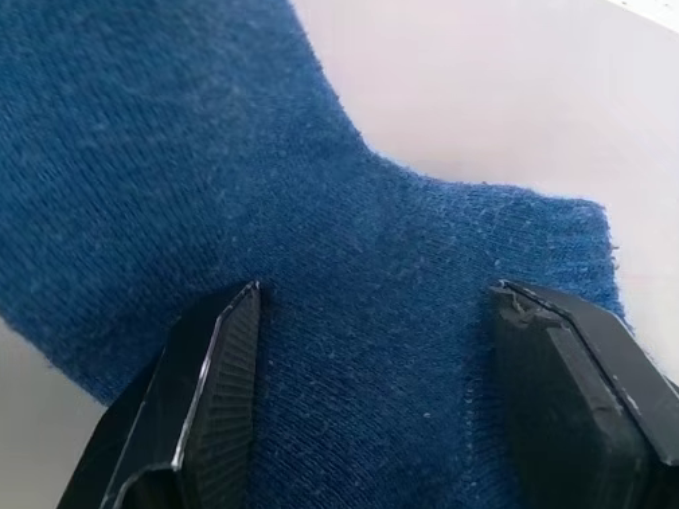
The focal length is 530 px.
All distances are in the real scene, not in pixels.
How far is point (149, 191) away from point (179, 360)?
0.088ft

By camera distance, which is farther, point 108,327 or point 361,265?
point 361,265

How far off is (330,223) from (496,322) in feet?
0.116

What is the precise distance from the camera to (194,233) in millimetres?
85

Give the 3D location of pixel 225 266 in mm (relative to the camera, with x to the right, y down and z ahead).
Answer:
(-19, 2, 89)

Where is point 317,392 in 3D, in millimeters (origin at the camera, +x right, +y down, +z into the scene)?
(-4, 24, 90)

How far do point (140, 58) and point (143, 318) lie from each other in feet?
0.131

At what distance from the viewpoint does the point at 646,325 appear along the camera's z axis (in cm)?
11.6

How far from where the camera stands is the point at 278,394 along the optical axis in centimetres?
8.9

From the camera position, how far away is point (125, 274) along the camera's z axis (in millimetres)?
79

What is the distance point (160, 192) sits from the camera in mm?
81

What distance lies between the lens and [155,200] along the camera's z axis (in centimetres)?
8.0

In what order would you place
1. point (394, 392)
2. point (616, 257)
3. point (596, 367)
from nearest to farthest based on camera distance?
point (596, 367) < point (394, 392) < point (616, 257)

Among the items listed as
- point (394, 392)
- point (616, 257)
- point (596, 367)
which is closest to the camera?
point (596, 367)

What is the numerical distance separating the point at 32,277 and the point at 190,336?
25 mm

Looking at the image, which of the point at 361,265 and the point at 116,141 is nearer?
the point at 116,141

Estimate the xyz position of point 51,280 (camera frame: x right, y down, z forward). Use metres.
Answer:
(-0.041, 0.004, 0.074)

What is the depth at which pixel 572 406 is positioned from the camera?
67mm

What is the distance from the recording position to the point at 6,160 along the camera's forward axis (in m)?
0.071

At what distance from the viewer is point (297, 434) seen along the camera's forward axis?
3.43 inches

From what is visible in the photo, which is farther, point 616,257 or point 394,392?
point 616,257

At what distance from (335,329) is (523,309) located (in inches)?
1.26
